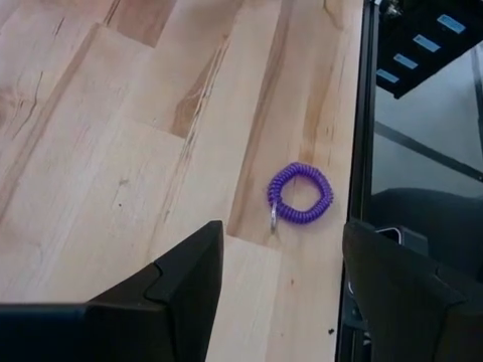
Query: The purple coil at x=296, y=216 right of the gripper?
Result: yes
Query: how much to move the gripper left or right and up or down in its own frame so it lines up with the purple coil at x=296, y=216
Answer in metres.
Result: right by 0.02 m / down by 0.05 m
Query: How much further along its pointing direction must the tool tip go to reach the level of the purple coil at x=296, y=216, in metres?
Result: about 0.12 m
